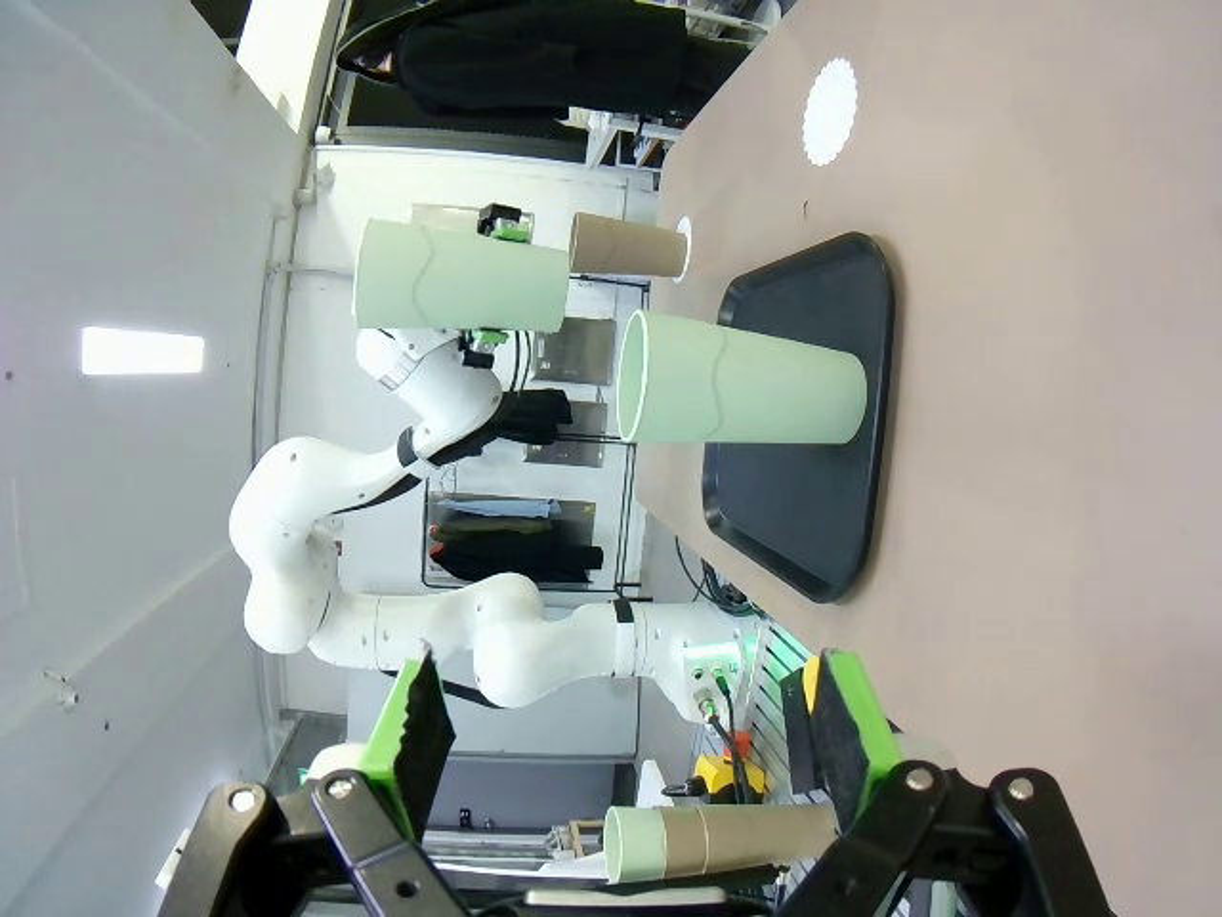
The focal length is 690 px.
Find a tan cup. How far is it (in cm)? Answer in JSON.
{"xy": [604, 247], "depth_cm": 90.0}
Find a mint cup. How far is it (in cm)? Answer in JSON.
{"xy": [697, 381], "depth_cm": 41.6}
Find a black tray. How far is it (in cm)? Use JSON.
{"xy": [791, 505], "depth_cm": 55.9}
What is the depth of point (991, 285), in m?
0.322
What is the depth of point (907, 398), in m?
0.402
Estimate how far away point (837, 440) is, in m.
0.472
